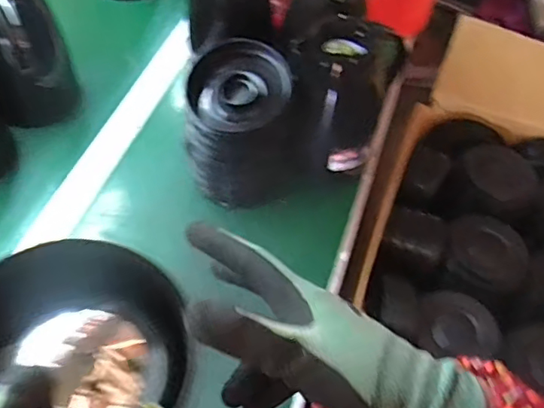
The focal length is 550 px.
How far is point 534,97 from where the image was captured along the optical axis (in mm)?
933

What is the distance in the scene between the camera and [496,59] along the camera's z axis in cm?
93.6

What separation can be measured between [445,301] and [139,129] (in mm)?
483

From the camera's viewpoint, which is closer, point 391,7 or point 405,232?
point 405,232

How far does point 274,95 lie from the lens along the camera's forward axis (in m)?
0.63

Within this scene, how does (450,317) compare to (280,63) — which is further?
(450,317)

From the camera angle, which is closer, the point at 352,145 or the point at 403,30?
the point at 352,145

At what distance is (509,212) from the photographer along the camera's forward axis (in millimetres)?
799

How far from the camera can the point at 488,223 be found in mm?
794

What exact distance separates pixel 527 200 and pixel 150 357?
0.68 metres

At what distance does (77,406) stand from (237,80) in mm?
430

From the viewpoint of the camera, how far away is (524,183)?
0.82m

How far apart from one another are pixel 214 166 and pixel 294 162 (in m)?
0.11

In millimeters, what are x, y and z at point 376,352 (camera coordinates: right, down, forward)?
(54, 77, 282)

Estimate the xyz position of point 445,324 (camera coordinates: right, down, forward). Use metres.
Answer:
(0.231, 0.160, 0.724)

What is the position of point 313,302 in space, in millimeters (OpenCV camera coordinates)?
(24, 56, 313)

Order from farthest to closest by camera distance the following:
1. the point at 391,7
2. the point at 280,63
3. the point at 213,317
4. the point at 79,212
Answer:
1. the point at 391,7
2. the point at 79,212
3. the point at 280,63
4. the point at 213,317

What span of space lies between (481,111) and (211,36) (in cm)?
50.6

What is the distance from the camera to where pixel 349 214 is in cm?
73.2

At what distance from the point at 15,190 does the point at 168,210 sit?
0.21m

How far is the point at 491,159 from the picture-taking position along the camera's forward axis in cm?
83.3

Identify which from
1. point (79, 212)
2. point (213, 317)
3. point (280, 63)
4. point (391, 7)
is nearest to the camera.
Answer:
point (213, 317)

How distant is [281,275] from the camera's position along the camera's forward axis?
328 mm
